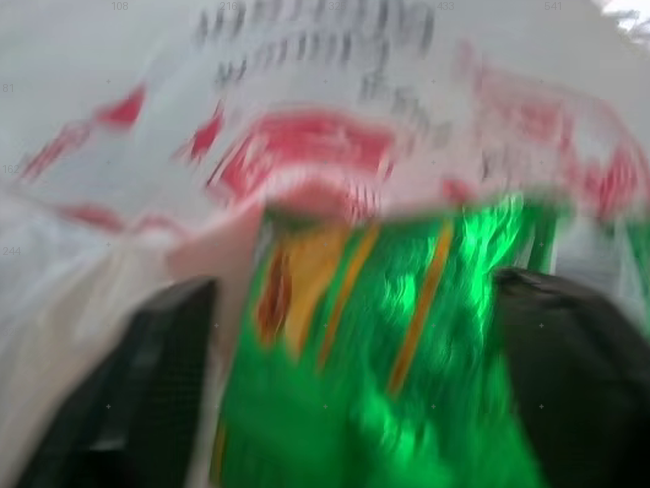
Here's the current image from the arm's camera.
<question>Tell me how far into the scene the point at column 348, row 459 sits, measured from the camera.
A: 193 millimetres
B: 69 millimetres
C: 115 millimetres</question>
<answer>C</answer>
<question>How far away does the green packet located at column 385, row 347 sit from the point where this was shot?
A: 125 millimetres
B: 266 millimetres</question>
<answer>A</answer>
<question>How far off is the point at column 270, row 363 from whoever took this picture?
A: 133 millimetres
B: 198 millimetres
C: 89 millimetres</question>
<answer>A</answer>
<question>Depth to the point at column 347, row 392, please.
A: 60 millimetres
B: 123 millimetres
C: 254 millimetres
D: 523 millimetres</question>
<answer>B</answer>
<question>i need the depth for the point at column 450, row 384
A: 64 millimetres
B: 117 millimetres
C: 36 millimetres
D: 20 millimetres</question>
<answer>B</answer>
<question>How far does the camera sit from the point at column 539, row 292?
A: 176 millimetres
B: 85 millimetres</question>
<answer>B</answer>
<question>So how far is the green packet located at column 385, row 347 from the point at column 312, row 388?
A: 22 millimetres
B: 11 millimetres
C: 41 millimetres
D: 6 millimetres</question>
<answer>A</answer>
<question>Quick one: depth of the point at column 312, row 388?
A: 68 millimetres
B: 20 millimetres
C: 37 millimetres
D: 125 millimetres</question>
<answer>D</answer>
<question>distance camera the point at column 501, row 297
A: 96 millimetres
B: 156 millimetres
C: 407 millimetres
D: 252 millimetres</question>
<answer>A</answer>
